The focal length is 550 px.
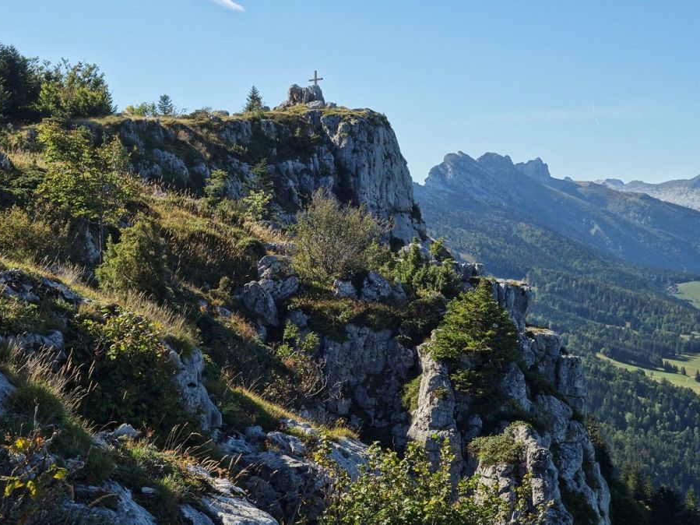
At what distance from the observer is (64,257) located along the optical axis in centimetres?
1788

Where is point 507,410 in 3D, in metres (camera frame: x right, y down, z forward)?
(5.15, 4.85, 18.45)

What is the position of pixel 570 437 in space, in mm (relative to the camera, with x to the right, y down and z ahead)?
(8104, 6450, 20839)

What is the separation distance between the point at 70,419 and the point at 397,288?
1858cm

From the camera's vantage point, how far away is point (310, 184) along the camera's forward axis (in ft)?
195

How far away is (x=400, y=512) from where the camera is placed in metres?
6.78

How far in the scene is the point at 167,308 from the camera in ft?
51.6

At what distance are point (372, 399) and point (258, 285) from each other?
6.48 m

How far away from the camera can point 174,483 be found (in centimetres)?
696

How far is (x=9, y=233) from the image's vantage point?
16.2 metres

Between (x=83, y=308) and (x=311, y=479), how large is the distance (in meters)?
5.59

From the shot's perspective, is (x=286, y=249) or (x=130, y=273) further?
(x=286, y=249)

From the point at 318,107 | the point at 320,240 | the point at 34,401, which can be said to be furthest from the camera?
the point at 318,107

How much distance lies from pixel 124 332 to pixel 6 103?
134 feet

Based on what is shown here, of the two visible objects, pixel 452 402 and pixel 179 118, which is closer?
pixel 452 402

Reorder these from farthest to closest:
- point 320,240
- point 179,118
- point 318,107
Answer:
point 318,107 > point 179,118 > point 320,240

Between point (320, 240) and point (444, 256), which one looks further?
point (444, 256)

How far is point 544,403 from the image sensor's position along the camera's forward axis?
21090 millimetres

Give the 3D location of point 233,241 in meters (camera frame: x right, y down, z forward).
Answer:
(-5.44, -0.96, 25.35)

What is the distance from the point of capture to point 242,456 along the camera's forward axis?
10.2m

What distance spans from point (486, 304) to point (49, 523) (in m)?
16.8

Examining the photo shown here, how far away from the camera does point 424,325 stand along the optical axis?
72.8ft

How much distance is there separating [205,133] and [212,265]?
35824 millimetres
